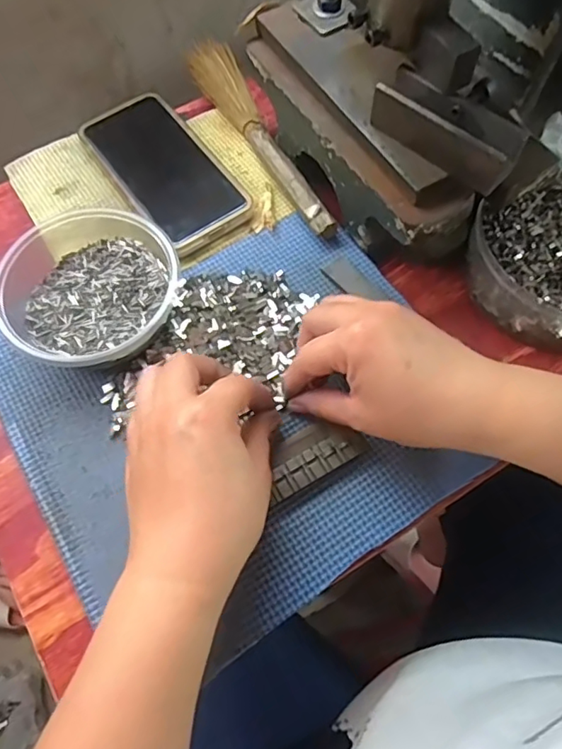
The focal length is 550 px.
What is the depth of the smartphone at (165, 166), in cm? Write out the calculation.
Edge pixels: (110, 110), (221, 237)
True span parallel to the image plane ≈ 13.1 cm
Apparent span = √((221 − 110)² + (237 − 110)²) = 169 px
Distance = focal length × true span / apparent span = 550 × 13.1 / 169 = 42.6 cm
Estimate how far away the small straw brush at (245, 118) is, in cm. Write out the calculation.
Edge pixels: (200, 43), (319, 236)
True span parallel to the image plane ≈ 18.0 cm
Apparent span = √((319 − 200)² + (236 − 43)²) = 227 px
Distance = focal length × true span / apparent span = 550 × 18.0 / 227 = 43.6 cm
